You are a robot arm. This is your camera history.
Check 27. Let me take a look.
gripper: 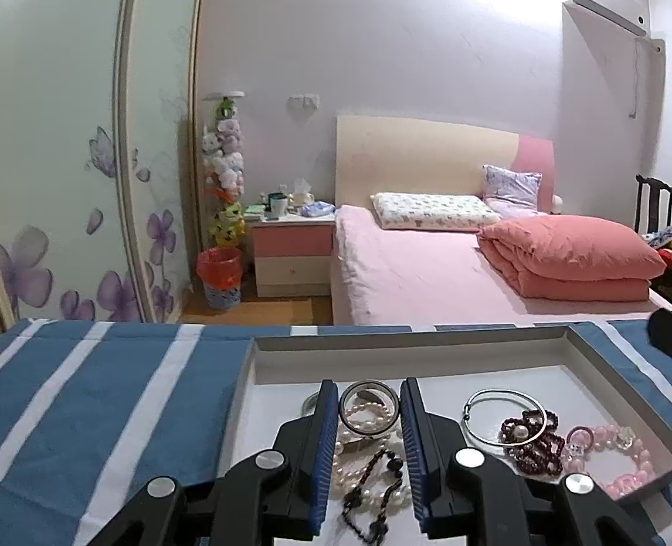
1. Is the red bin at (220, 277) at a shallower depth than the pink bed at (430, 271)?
nope
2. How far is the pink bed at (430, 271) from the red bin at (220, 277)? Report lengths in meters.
1.11
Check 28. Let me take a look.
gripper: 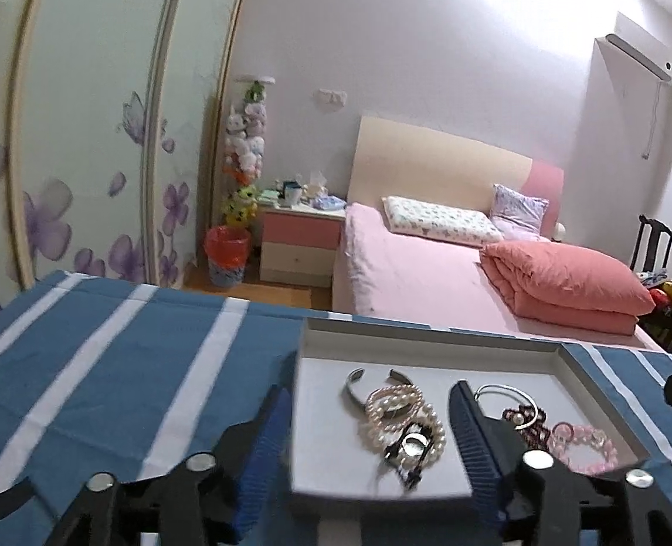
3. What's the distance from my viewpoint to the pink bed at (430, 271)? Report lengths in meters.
1.46
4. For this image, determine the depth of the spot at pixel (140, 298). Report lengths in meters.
0.41
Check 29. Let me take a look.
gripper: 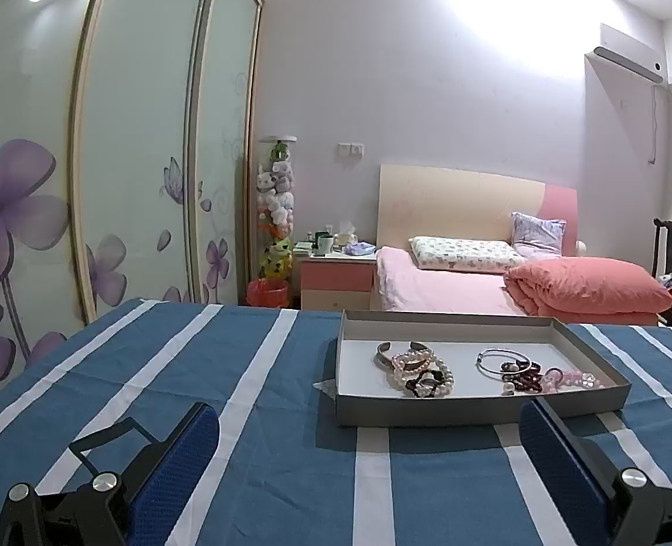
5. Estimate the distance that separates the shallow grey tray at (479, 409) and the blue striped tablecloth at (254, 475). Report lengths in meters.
0.20
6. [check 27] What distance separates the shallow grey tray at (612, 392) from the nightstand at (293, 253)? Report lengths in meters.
1.80
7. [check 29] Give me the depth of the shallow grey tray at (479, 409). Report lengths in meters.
0.29
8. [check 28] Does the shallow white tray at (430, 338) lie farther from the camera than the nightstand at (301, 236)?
nope
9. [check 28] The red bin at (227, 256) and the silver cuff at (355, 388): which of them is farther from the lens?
red bin
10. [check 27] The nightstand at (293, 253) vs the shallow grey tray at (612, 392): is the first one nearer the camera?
nope
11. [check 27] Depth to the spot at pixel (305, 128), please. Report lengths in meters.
2.05
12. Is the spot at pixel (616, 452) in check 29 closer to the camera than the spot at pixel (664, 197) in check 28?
yep
